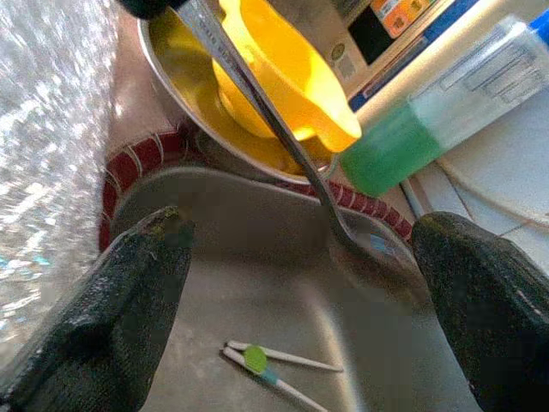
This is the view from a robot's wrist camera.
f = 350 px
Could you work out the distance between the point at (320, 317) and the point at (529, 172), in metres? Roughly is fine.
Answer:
0.29
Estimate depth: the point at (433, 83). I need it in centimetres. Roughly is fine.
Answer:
28
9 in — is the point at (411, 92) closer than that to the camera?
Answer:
Nope
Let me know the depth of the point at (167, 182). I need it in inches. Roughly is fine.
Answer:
8
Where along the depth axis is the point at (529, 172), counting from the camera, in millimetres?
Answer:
381
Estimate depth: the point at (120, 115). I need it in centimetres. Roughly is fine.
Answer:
18
